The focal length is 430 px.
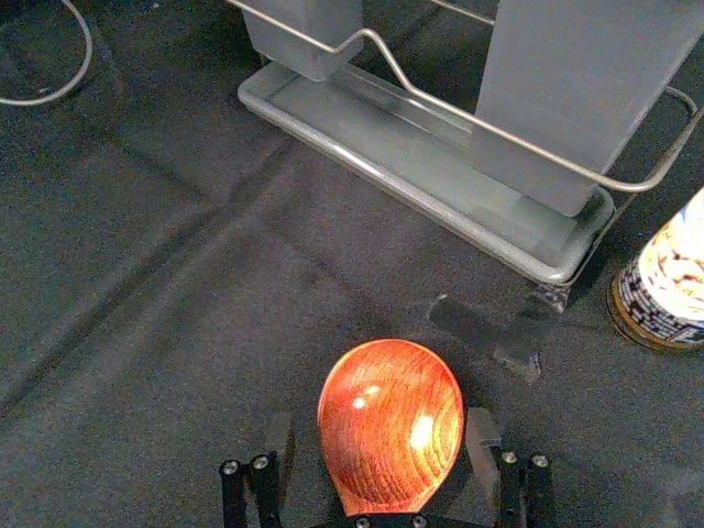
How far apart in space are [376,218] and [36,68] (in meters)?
0.308

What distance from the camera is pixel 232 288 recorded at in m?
0.243

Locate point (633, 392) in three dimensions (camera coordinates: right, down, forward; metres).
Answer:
(0.131, 0.059, 0.199)

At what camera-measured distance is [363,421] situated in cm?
18.0

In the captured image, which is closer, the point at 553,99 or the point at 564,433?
the point at 553,99

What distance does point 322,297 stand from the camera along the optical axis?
0.773 ft

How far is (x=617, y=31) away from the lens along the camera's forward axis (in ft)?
0.420

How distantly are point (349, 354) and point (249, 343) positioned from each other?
6.5cm

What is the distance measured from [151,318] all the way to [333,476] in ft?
0.440

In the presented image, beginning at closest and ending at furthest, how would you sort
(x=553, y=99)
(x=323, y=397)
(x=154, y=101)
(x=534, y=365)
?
1. (x=553, y=99)
2. (x=323, y=397)
3. (x=534, y=365)
4. (x=154, y=101)

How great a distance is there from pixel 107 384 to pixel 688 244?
267mm

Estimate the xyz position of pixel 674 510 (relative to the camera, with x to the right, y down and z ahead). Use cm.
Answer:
(13.4, 10.2, 17.8)

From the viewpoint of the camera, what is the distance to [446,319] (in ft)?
0.733

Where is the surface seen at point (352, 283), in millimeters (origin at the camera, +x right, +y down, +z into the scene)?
(1, 10, 238)

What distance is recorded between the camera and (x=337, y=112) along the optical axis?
0.285m

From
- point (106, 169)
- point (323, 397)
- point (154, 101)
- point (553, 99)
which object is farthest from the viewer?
point (154, 101)

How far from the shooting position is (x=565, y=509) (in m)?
0.182

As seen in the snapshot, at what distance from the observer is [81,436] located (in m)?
0.213

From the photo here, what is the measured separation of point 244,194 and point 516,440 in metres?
0.204

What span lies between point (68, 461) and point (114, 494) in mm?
30

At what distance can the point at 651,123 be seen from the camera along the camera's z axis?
273 mm

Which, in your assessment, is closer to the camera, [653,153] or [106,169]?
[653,153]

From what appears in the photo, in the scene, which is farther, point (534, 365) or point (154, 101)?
point (154, 101)
